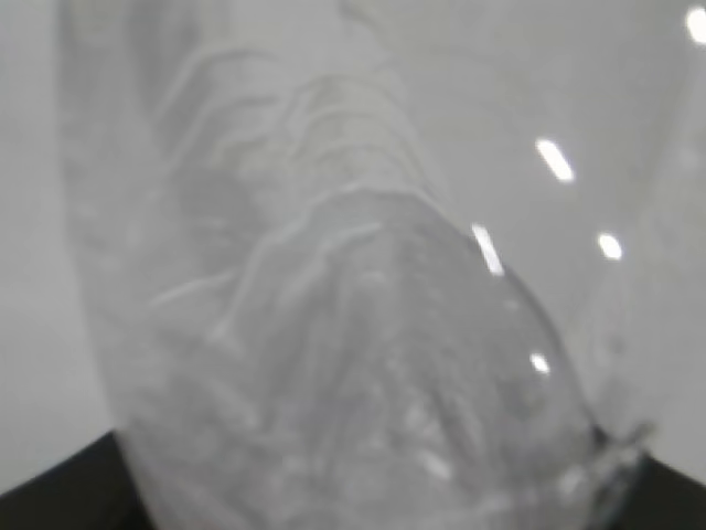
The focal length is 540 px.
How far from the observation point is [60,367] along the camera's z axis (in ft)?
1.213

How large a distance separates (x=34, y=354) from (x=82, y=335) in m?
0.036

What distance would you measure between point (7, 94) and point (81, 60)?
55 mm

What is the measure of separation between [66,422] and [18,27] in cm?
27.3

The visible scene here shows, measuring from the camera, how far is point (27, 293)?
1.169 ft

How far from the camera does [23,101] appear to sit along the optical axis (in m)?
0.375

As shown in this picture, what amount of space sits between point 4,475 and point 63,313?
0.344 feet

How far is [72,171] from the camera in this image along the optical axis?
15.11 inches

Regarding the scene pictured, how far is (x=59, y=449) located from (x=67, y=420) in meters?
0.019

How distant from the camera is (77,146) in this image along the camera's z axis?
15.14 inches

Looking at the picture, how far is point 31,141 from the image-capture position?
1.234 ft

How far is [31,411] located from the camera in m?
0.347

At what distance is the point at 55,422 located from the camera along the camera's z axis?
0.360 meters

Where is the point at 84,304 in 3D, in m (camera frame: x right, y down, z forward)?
(-0.195, 0.043, 0.392)

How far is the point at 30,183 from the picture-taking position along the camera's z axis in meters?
0.370

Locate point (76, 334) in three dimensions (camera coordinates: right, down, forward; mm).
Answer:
(-196, 63, 384)

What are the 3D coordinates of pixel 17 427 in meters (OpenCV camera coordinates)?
(-0.209, 0.113, 0.337)
